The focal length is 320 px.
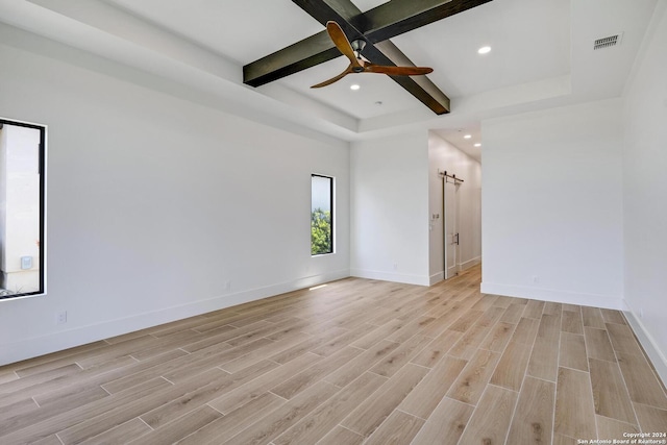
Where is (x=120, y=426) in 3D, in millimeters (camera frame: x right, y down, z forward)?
(-1329, 1274, 1971)

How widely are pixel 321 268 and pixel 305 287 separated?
0.58 m

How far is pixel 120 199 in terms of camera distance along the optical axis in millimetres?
3518

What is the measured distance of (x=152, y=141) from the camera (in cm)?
379

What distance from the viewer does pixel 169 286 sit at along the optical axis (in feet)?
13.0

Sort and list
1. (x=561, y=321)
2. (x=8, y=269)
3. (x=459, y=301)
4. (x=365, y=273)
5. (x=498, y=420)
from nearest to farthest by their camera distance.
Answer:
(x=498, y=420), (x=8, y=269), (x=561, y=321), (x=459, y=301), (x=365, y=273)

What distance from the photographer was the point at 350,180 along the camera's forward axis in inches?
281

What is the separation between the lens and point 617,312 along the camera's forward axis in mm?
4332

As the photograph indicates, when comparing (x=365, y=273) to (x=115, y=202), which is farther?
(x=365, y=273)

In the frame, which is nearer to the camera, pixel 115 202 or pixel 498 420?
pixel 498 420

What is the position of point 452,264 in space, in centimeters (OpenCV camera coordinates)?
(274, 96, 725)

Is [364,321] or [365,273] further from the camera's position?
[365,273]

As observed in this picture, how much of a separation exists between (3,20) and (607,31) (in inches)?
214

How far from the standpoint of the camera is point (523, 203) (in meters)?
5.17

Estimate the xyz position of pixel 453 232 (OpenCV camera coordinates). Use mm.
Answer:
(2785, 241, 7312)

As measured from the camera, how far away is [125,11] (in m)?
3.04

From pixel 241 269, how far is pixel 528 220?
15.2 ft

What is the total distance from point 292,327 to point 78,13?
3.69m

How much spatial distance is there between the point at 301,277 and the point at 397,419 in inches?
157

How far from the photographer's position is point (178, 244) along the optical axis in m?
4.05

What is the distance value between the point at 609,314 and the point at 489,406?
11.1 feet

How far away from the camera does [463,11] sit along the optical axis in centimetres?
291

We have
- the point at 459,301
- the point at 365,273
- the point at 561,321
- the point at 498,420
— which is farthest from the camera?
the point at 365,273
